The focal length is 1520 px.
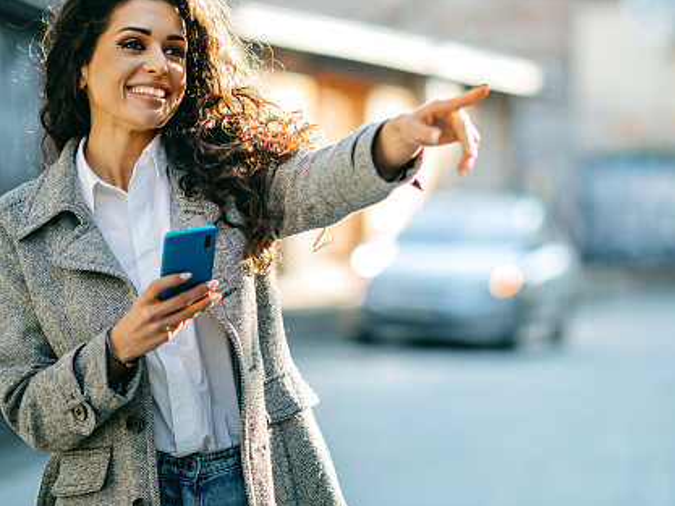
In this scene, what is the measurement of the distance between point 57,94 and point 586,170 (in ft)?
83.1

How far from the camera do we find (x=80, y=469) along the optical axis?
2.80 m

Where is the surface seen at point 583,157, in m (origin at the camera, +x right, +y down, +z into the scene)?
(4.53, -1.76, 27.81)

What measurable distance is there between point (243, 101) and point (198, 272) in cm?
57

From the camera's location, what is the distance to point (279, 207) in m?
2.92

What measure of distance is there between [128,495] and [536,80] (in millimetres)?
25040

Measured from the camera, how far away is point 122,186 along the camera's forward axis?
9.68ft

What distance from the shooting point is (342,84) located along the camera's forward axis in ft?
82.1

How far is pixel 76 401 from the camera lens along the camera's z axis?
8.74ft

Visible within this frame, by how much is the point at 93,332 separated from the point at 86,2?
63 cm

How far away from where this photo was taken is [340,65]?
22.0 metres

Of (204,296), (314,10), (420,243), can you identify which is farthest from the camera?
(314,10)

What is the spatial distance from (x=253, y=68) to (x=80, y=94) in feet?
1.38

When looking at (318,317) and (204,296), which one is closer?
(204,296)

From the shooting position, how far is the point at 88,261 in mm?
2776

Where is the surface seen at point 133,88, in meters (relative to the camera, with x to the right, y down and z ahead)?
(-0.38, -0.31, 2.85)

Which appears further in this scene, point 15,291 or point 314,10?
point 314,10

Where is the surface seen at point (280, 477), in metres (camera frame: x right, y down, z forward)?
(-0.11, 0.43, 2.95)

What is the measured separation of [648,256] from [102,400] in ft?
84.7

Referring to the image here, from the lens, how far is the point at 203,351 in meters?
2.87

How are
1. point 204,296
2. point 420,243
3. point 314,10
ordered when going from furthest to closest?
point 314,10 → point 420,243 → point 204,296

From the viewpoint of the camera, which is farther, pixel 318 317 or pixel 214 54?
pixel 318 317

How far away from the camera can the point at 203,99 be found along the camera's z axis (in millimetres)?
2962
